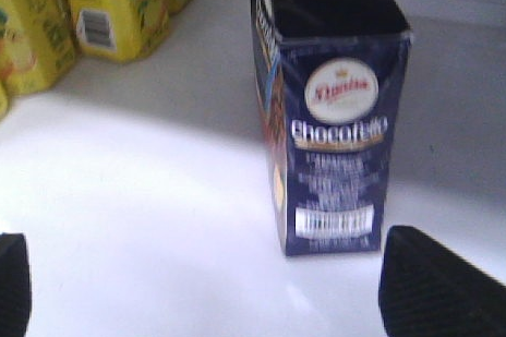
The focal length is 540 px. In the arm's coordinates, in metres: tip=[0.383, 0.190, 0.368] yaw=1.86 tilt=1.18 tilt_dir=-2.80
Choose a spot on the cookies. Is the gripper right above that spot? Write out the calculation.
Cookies: pixel (323, 86)
Spot straight below the gripper: below the picture
Gap right in the picture ≈ 0.038 m
Gap up in the picture ≈ 0.070 m
Picture right, in the arm's axes = (cos(yaw), sin(yaw)) = (cos(1.86), sin(1.86)) = (-0.285, 0.958)
Picture up, in the arm's axes = (-sin(yaw), cos(yaw)) = (-0.958, -0.285)
Move = gap right * picture right + gap up * picture up = 0.038 * (-0.285, 0.958) + 0.070 * (-0.958, -0.285) = (-0.078, 0.016) m
Goal = tip + move = (0.383, 0.190) + (-0.078, 0.016) = (0.305, 0.206) m
Length of the move = sqrt((-0.078)^2 + 0.016^2) = 0.080 m
Lined up (within 0.02 m)? 0.080 >= 0.02, so no
